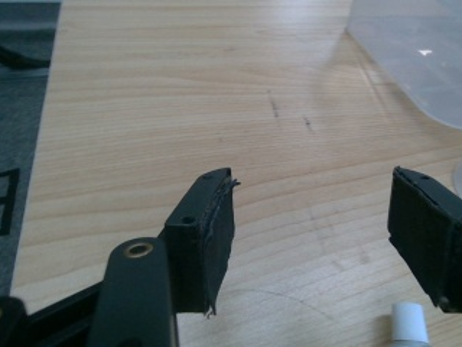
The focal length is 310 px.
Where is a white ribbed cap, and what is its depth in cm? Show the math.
Pixel: (409, 328)
Opposite edges: (393, 322), (423, 322)
Size in pixels = 423 - 393 = 30 px
Actual size ≈ 1.3 cm
Distance = focal length × actual size / size in pixels = 310 × 1.3 / 30 = 13.4 cm
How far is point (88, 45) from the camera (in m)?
0.235
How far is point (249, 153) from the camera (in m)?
0.197
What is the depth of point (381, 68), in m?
0.275
